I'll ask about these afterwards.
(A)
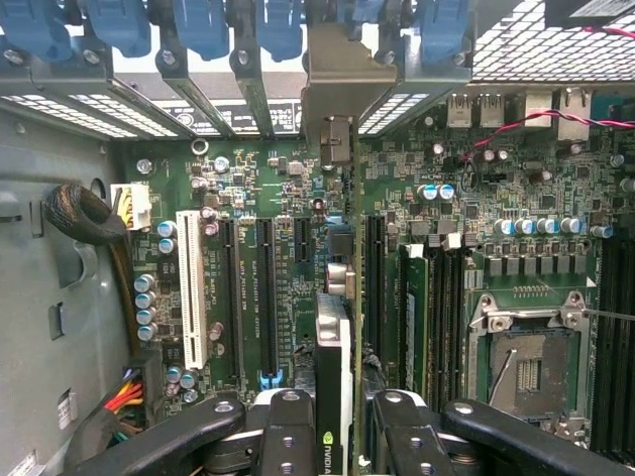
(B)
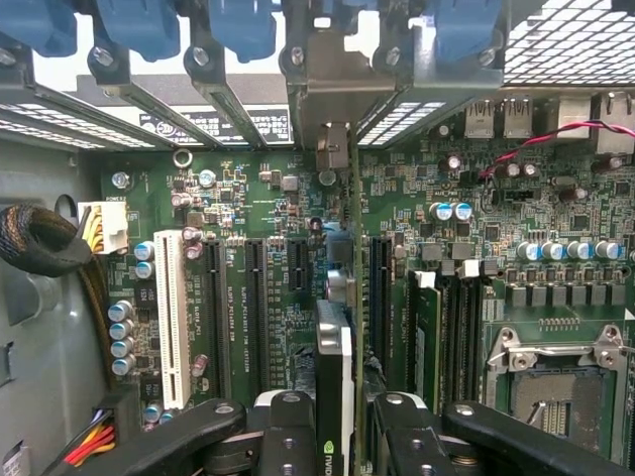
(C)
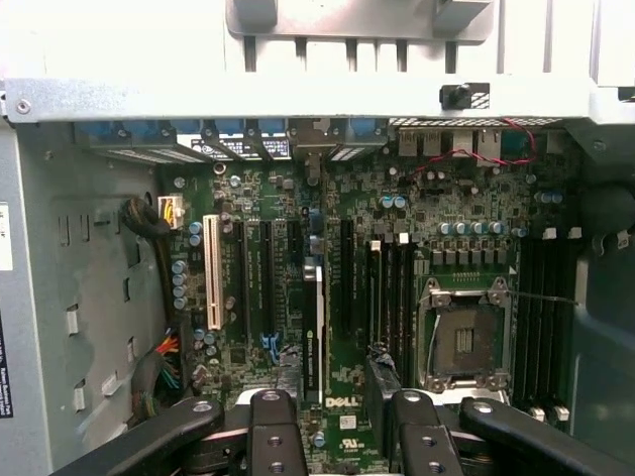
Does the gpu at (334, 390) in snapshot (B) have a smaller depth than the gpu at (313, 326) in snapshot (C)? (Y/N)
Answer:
Y.
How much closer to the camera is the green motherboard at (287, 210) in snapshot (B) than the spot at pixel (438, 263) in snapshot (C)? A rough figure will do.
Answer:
11 cm.
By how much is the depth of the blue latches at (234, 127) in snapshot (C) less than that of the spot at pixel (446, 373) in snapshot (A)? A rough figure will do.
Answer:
5 cm.
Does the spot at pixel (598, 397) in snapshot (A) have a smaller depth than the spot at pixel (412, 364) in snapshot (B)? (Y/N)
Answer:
N.
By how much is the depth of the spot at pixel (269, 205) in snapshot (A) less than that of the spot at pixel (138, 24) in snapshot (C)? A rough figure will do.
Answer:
8 cm.
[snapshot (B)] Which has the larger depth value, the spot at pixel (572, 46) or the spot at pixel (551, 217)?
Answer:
The spot at pixel (551, 217).
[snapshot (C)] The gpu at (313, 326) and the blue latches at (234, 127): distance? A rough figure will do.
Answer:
13 cm.
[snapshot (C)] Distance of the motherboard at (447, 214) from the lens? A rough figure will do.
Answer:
31 cm.
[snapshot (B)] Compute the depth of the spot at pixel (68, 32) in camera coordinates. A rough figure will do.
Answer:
8 cm.
